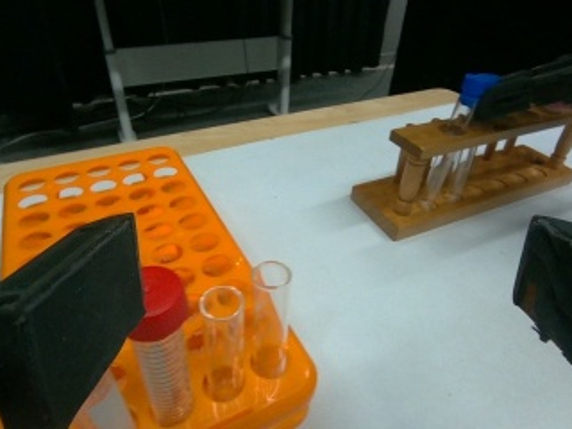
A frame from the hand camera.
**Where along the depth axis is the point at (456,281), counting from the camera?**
around 28.8 cm

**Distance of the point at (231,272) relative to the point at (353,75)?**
around 259.8 cm

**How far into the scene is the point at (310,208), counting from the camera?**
around 35.3 cm

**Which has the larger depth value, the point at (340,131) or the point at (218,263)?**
the point at (340,131)

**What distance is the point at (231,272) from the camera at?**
around 22.0 cm

